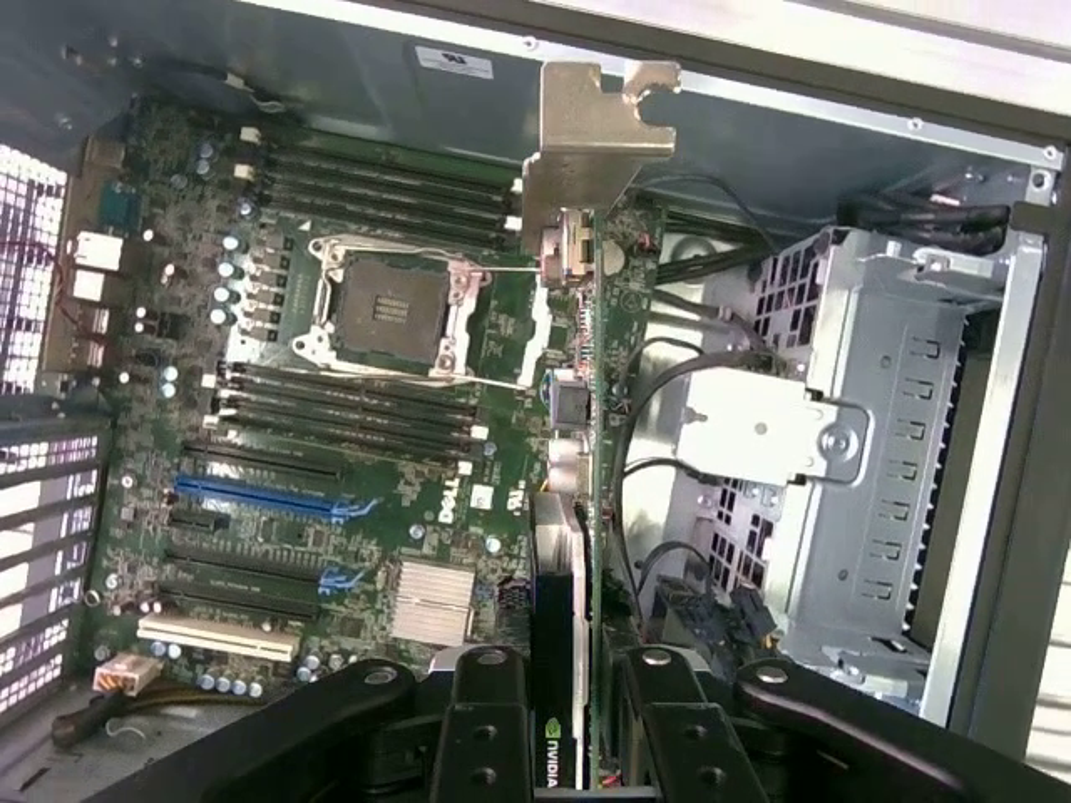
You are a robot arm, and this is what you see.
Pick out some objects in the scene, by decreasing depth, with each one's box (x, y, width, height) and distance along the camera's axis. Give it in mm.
1. black cable: [653, 289, 112, 61], 390 mm
2. black cable: [656, 244, 115, 40], 389 mm
3. black cable: [658, 196, 103, 50], 385 mm
4. green computer motherboard: [79, 100, 582, 594], 370 mm
5. black cable: [611, 351, 165, 270], 369 mm
6. black cable: [146, 57, 140, 57], 341 mm
7. black cable: [885, 228, 121, 26], 260 mm
8. black cable: [858, 206, 151, 23], 258 mm

